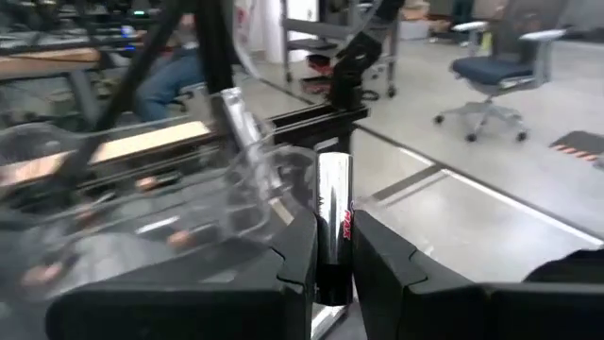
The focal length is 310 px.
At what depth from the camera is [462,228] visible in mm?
1431

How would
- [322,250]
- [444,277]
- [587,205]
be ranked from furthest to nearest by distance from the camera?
[587,205]
[322,250]
[444,277]

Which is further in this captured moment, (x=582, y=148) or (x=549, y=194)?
(x=582, y=148)

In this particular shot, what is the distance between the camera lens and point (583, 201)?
5.082 ft

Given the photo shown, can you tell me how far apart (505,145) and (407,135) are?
0.653m

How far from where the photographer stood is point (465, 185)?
172.7 cm

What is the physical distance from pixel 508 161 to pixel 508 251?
2.798 ft

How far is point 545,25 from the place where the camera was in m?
1.913

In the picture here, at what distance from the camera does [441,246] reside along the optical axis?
134.3 centimetres

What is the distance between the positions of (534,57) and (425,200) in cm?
117.9

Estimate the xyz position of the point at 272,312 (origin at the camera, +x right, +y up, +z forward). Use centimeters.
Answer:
(-0.4, -1.6, 3.6)

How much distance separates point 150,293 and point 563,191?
213.5 cm

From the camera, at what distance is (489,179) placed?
1751 millimetres

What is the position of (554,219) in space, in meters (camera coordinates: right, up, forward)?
(1.194, -0.212, 1.448)

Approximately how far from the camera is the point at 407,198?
164.7 centimetres

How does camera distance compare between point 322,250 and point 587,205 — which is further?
point 587,205

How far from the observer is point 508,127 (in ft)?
7.713

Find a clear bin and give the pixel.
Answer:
(255, 179)
